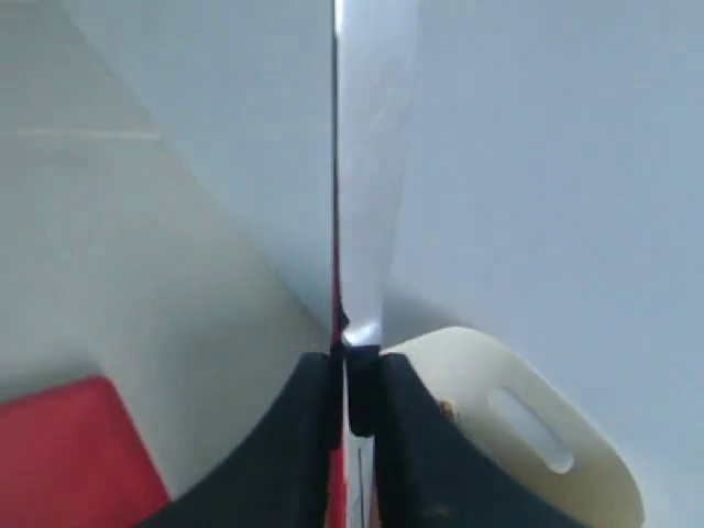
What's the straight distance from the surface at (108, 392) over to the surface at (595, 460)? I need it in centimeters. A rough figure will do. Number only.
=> 37
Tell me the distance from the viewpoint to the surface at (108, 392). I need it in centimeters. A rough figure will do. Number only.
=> 42
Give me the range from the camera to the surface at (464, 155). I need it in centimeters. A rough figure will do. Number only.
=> 44
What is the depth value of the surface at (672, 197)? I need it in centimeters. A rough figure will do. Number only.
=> 35
